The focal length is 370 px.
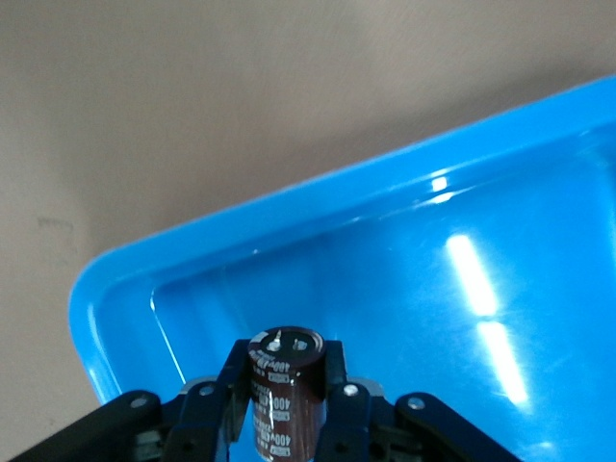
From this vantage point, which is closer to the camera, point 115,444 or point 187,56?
point 115,444

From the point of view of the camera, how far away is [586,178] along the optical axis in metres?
0.14

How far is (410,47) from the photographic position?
150 millimetres

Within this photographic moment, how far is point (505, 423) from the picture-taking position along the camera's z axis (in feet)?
0.55

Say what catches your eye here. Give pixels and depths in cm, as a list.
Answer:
- dark brown cylindrical electrolytic capacitor (287, 390): 12.5 cm

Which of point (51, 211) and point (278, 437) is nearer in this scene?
point (278, 437)

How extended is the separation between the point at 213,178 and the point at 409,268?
9.7 cm

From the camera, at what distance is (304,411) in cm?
12.8

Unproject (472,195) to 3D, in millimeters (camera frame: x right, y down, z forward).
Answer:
(66, -16, 152)

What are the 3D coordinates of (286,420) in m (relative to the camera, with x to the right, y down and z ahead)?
(-0.008, 0.063, 0.127)

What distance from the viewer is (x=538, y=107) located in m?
0.11

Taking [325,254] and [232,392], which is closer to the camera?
[232,392]

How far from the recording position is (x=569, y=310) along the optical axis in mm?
155

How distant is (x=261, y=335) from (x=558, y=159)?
0.14 meters

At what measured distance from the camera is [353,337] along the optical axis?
17.0 cm

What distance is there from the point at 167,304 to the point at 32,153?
3.95 inches

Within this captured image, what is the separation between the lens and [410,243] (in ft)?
0.52

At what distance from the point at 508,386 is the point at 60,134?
24.0cm
